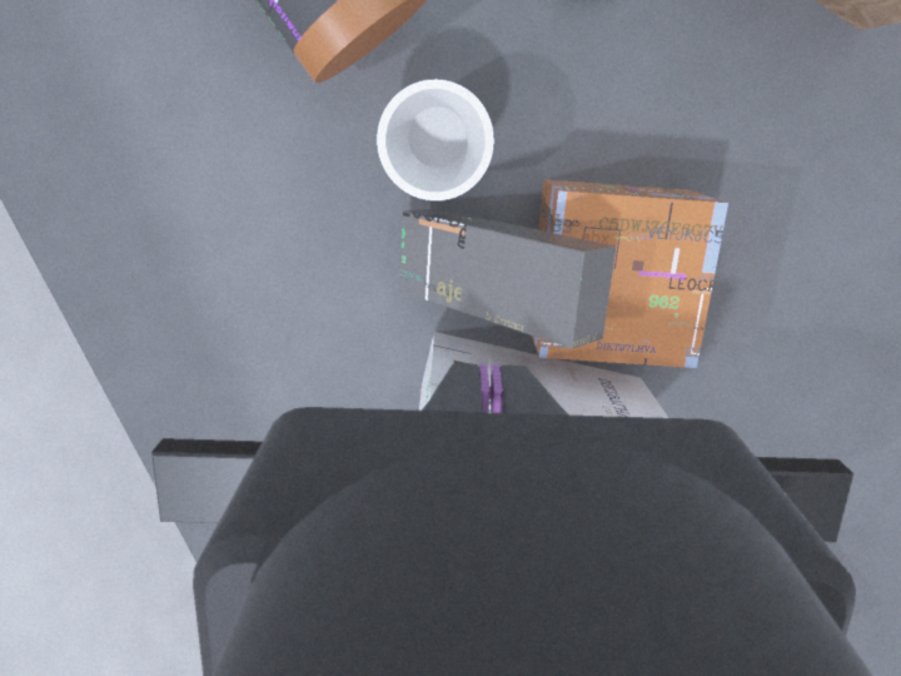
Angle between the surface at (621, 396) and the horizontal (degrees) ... 90
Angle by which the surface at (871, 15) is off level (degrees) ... 90
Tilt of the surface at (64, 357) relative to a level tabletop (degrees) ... 90
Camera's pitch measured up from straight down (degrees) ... 18
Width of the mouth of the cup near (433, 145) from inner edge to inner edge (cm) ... 4.5
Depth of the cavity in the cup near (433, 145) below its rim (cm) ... 4.5
